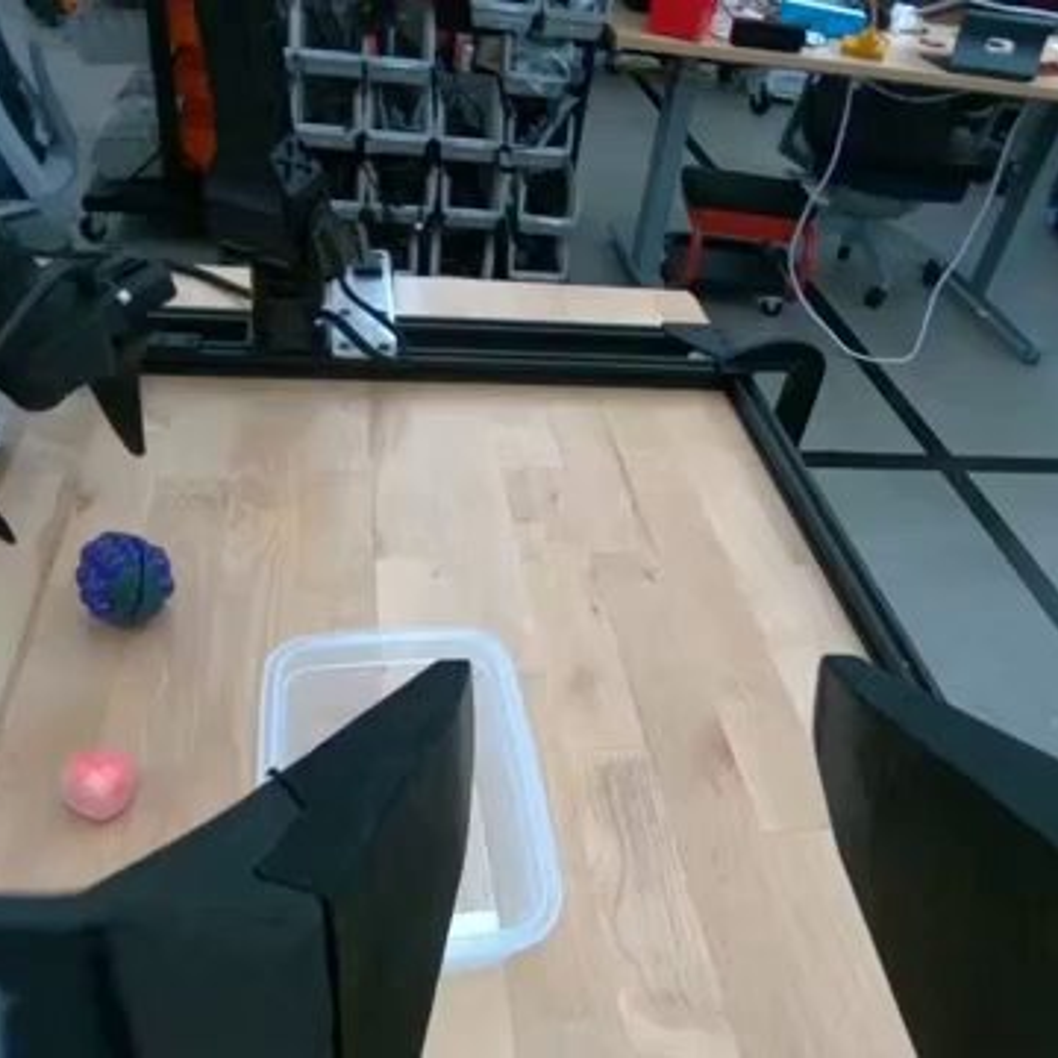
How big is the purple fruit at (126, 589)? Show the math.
Physical size ≈ 5.0 cm
Endpoints: (126, 533), (126, 624)
Size in the image = 624 - 533 = 91 px
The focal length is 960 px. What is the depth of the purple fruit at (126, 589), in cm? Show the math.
Distance = focal length × physical size / size in the image = 960 × 5.0 / 91 = 52.7 cm
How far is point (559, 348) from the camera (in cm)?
81.8
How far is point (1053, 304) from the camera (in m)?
3.317
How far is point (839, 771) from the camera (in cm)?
9.8
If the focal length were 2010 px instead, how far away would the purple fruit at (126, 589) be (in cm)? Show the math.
Distance = focal length × physical size / size in the image = 2010 × 5.0 / 91 = 110.4 cm
